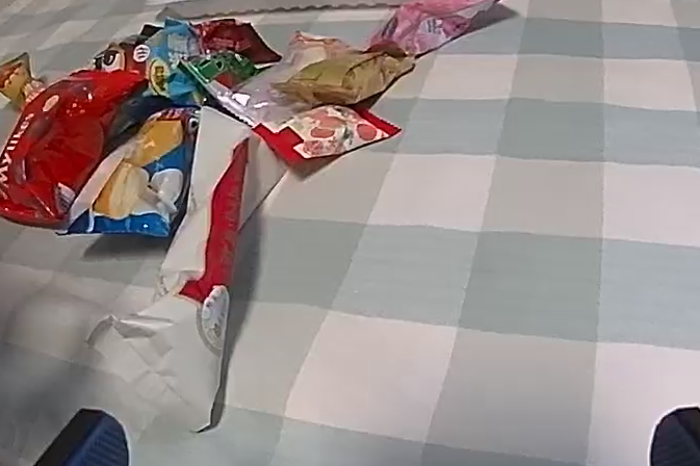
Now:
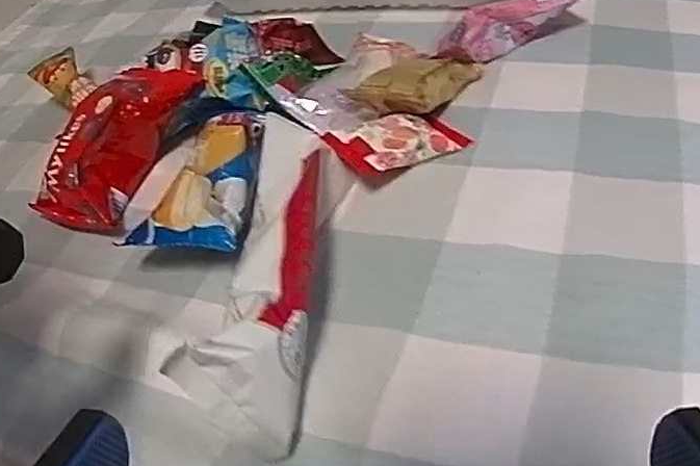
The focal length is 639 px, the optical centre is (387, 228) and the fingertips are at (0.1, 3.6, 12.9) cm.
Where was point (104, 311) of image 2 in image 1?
[47, 299]
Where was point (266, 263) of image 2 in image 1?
[192, 244]
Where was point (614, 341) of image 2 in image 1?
[529, 313]
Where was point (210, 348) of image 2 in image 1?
[134, 321]
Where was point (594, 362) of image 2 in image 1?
[508, 333]
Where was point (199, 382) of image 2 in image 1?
[123, 354]
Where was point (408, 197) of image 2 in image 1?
[335, 183]
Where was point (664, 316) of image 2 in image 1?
[580, 288]
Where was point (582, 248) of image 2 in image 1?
[501, 226]
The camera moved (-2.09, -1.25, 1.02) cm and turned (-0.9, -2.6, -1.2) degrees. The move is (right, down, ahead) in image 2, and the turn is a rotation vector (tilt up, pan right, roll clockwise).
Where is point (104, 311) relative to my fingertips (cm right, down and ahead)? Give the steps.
In image 1: (47, 299)
Lens distortion: significant, but it mostly cancels in the depth
With the camera's turn undone = (47, 299) rotated by (0.9, 2.6, 1.2) degrees = (83, 281)
Parallax in y = 281 - 311 = -30 px
Pixels from centre = 281 - 228 = 53 px
Depth = (focal length * move down - pixels from centre * move ahead) / parallax = (639 * (-1.25) - 53 * 1.02) / (-30) = (-798.75 - 54.06) / (-30) = -852.81 / (-30) = 28.4 cm
Right of the camera: about -13.6 cm
Down from the camera: about 4.0 cm
From the fingertips = (right, down, depth) - fingertips = (-13.6, 4.0, 28.4) - (0.1, 3.6, 12.9) = (-13.7, 0.4, 15.5) cm
Between the fingers? no
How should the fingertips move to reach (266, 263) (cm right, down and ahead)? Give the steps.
In image 1: (192, 244)
Lens distortion: too large to triangulate
Depth by eye: about 24.9 cm
Right of the camera = (x - centre x) * depth / focal length = (266 - 387) * 24.9 / 639 = -4.7 cm
Down from the camera = (y - centre y) * depth / focal length = (263 - 228) * 24.9 / 639 = 1.4 cm
From the fingertips = (right, down, depth) - fingertips = (-4.7, 1.4, 24.9) - (0.1, 3.6, 12.9) = (-4.8, -2.2, 12.0) cm
Between the fingers? no
